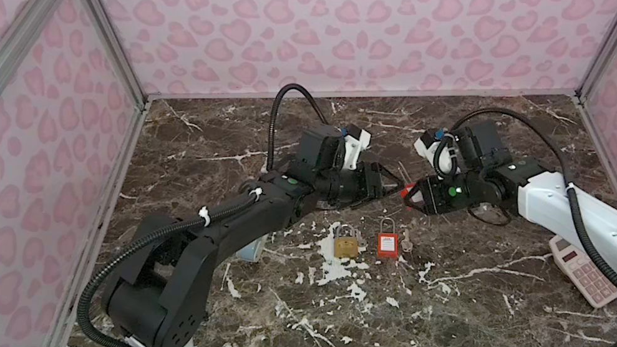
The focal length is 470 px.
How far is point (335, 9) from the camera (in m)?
1.077
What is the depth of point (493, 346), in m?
0.834
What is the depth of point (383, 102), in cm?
121.9
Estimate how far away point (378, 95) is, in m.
1.248
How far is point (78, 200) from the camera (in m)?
1.014
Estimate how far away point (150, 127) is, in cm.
117.2
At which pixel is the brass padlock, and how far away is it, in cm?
(345, 244), 94.6 cm
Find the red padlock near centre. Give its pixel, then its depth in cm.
(388, 243), 94.1 cm
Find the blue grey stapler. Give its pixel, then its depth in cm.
(247, 254), 92.1 cm
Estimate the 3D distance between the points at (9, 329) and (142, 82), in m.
0.648
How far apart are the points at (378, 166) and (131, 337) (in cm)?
44.6
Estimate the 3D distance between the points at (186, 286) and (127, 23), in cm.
82.4
